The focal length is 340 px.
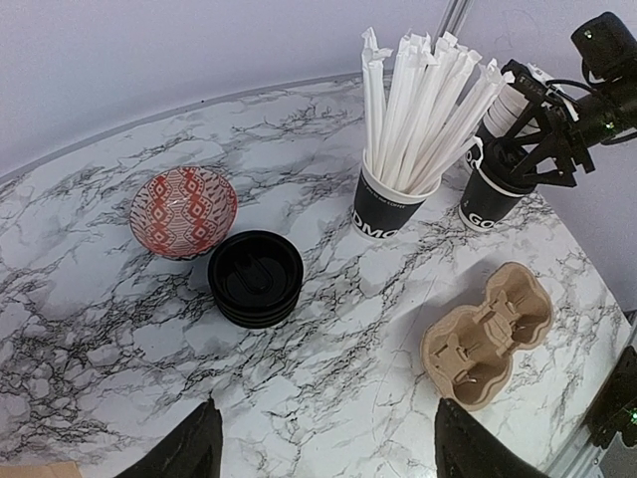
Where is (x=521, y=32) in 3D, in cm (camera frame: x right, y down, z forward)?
(39.2, -42.6, 50.0)

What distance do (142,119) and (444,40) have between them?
0.473 meters

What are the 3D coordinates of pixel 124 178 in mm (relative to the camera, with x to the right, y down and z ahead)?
(-274, -92, 400)

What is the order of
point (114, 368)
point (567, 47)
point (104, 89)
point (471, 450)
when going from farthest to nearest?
point (567, 47), point (104, 89), point (114, 368), point (471, 450)

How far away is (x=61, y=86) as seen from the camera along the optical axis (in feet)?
1.144

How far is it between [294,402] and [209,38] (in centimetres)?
51.3

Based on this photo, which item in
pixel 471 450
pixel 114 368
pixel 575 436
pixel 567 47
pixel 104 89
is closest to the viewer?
pixel 471 450

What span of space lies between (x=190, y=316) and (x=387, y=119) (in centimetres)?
28.4

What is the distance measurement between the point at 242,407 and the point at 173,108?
481mm

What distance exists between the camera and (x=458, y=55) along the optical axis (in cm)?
26.6

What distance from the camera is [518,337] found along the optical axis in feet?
1.139

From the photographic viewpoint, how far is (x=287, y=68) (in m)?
0.559

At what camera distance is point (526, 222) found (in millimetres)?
494

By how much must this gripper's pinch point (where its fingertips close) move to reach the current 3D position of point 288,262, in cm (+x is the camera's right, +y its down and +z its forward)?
(-3.7, -3.7, 23.4)

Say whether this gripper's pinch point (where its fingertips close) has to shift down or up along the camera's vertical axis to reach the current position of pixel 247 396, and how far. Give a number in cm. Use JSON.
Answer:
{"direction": "down", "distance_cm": 9.4}

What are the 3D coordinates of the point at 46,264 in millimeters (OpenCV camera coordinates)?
(-345, 23, 317)

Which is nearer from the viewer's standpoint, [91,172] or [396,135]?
[396,135]

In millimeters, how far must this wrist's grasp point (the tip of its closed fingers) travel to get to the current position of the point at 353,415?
245

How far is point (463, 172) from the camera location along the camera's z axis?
0.521 m

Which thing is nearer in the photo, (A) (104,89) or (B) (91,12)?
(B) (91,12)

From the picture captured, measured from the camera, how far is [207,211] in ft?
1.248

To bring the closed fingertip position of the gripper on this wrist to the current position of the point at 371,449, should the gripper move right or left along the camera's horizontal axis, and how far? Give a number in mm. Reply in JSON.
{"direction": "right", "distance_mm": 46}

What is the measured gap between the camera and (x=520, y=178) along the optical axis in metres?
0.356

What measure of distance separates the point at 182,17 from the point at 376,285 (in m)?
0.461

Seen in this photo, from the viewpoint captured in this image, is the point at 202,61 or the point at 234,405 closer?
the point at 234,405

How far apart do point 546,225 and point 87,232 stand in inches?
27.83

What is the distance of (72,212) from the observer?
1.179 feet
